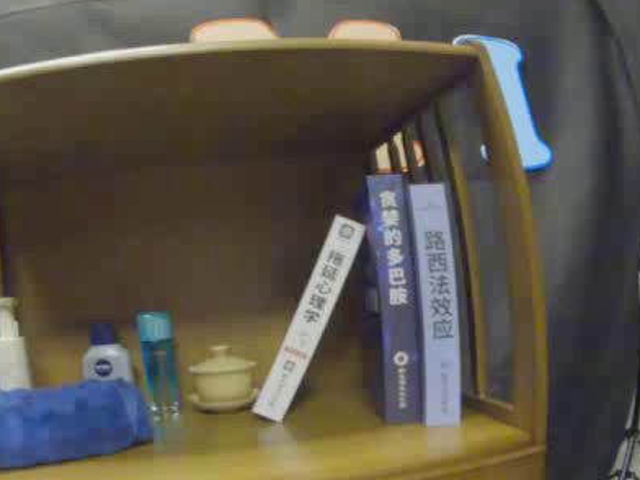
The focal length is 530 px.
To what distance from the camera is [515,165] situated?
1.450 feet

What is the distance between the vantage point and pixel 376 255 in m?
0.520

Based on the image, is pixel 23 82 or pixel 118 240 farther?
pixel 118 240

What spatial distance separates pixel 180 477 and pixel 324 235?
46.9 cm

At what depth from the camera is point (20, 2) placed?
0.736 m

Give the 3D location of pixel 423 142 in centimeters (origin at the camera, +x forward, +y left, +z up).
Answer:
(59.2, -12.0, 12.8)

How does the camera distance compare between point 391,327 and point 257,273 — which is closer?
point 391,327

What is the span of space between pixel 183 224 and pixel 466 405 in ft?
1.493

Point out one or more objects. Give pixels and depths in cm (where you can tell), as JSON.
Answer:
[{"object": "slim clear teal bottle", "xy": [157, 363]}, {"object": "pale blue book", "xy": [436, 302], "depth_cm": 48.4}, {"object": "rolled blue towel", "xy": [59, 423], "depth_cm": 40.6}, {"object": "tripod stand", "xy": [631, 457], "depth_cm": 104.4}, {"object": "small lidded beige cup", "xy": [222, 376], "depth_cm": 58.7}, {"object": "white book", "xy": [309, 319], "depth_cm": 55.4}]

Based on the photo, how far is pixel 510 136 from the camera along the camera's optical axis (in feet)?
1.480

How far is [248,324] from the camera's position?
2.362ft

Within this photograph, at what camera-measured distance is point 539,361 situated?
0.411 meters

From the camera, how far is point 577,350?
2.987ft

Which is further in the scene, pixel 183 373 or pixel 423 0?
pixel 423 0

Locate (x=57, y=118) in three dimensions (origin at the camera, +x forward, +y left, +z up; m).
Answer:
(0.477, 0.250, 0.150)

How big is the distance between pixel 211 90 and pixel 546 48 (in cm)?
85.5

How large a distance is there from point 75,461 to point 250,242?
42.1 cm

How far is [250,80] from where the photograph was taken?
483 millimetres
